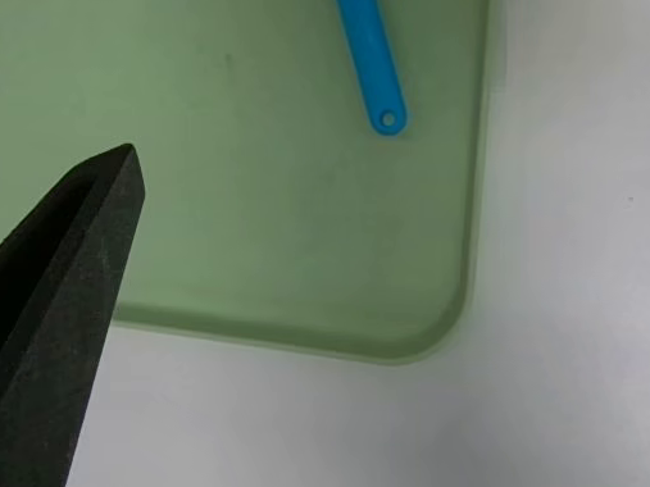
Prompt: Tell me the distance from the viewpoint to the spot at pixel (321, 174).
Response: Approximately 13.4 in.

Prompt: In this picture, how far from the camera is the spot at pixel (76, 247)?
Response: Close to 3.9 in.

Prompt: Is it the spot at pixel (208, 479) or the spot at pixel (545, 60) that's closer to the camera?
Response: The spot at pixel (545, 60) is closer.

